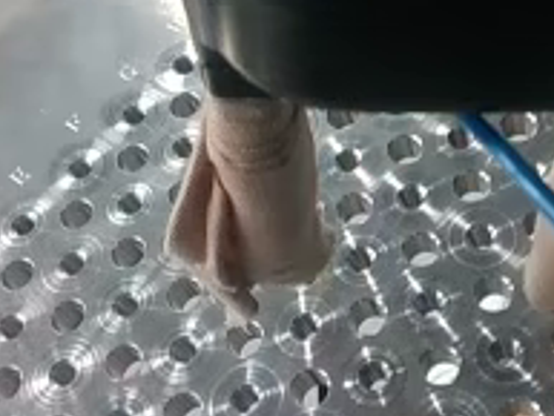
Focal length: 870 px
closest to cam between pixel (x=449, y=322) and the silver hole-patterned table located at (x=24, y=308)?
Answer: pixel (x=449, y=322)
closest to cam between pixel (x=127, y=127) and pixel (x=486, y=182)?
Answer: pixel (x=486, y=182)
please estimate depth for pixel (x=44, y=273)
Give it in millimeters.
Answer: 224
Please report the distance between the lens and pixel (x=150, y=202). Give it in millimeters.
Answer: 226
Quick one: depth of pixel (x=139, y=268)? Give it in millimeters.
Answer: 217
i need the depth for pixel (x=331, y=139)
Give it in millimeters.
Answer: 220
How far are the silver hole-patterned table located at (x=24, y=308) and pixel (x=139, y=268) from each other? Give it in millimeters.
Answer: 29
